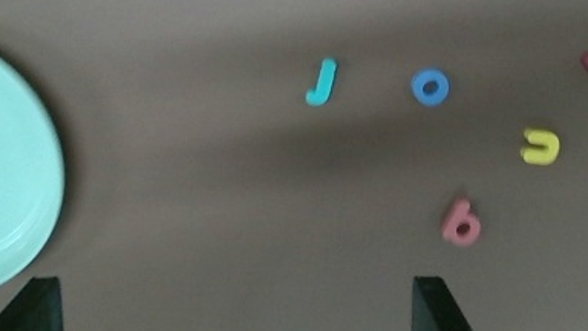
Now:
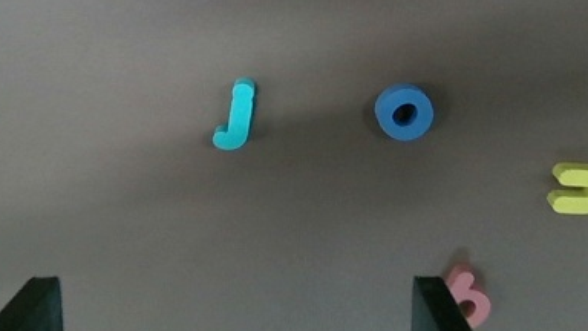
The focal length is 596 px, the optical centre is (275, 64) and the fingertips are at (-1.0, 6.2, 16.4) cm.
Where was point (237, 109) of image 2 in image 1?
[323, 78]
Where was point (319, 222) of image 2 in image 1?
[369, 160]
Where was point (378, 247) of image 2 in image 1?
[407, 181]
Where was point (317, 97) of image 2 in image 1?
[375, 72]
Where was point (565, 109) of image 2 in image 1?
[532, 91]
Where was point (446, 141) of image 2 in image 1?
[456, 107]
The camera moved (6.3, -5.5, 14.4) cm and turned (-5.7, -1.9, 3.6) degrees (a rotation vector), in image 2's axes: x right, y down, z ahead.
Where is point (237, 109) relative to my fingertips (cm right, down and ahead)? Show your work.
Same point in image 1: (323, 78)
Lens distortion: small
Corrected for the turn = (323, 78) rotated by (5.7, 1.9, -3.6) degrees = (342, 15)
Parallax in x = 342 - 237 = 105 px
Pixels from centre = 342 - 275 = 67 px
Depth = (focal length * move right - pixels from centre * move ahead) / parallax = (596 * 6.3 - 67 * 14.4) / 105 = (3754.8 - 964.8) / 105 = 2790 / 105 = 26.6 cm
Right of the camera = (x - centre x) * depth / focal length = (237 - 275) * 26.6 / 596 = -1.7 cm
Down from the camera = (y - centre y) * depth / focal length = (109 - 64) * 26.6 / 596 = 2.0 cm
Offset = (right, down, depth) - fingertips = (-1.7, 2.0, 26.6) - (-1.0, 6.2, 16.4) = (-0.7, -4.2, 10.2) cm
Between the fingers? no
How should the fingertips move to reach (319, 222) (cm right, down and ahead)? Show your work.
Same point in image 1: (369, 160)
Lens distortion: small
Corrected for the turn = (369, 160) rotated by (5.7, 1.9, -3.6) degrees = (392, 94)
Parallax in y = 94 - 222 = -128 px
Pixels from centre = 94 - 64 = 30 px
Depth = (focal length * move down - pixels from centre * move ahead) / parallax = (596 * (-5.5) - 30 * 14.4) / (-128) = (-3278 - 432) / (-128) = -3710 / (-128) = 29.0 cm
Right of the camera = (x - centre x) * depth / focal length = (319 - 275) * 29.0 / 596 = 2.1 cm
Down from the camera = (y - centre y) * depth / focal length = (222 - 64) * 29.0 / 596 = 7.7 cm
Offset = (right, down, depth) - fingertips = (2.1, 7.7, 29.0) - (-1.0, 6.2, 16.4) = (3.1, 1.5, 12.6) cm
Between the fingers? no
